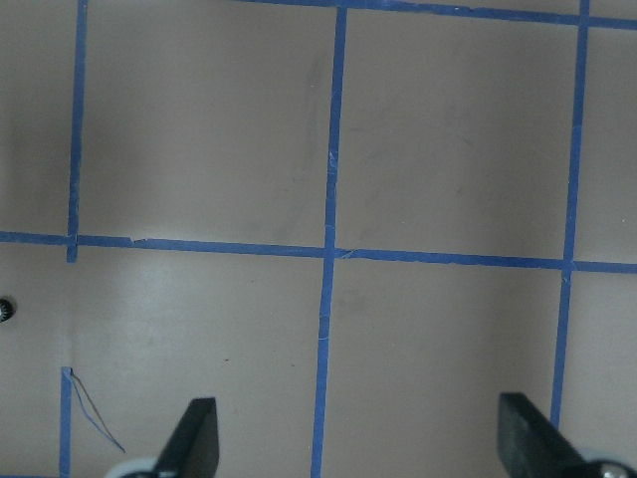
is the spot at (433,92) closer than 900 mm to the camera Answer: yep
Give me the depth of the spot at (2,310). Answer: about 436 mm
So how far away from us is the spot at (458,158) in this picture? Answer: about 452 mm
